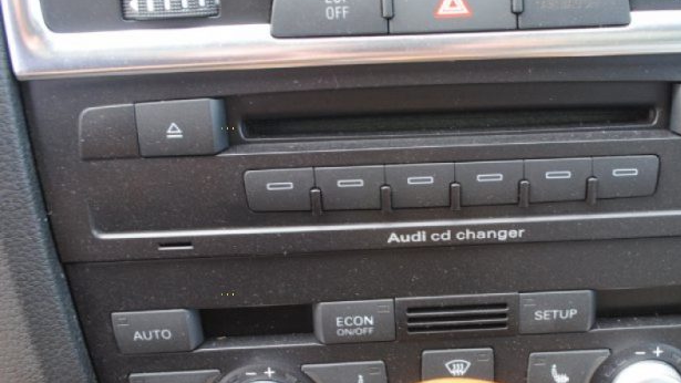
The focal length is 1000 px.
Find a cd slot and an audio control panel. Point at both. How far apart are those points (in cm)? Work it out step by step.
Cd slot: at (451, 112), depth ~ 27.9 cm
Audio control panel: at (442, 248), depth ~ 28.6 cm
Difference across the image ~ 3.8 cm
Depth difference = 28.6 - 27.9 = 0.7 cm
Total distance = sqrt(difference across the image**2 + depth difference**2) = sqrt(3.8**2 + 0.7**2) = 3.9 cm
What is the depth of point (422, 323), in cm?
29.6
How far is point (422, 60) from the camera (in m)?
0.265
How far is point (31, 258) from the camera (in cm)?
27.7
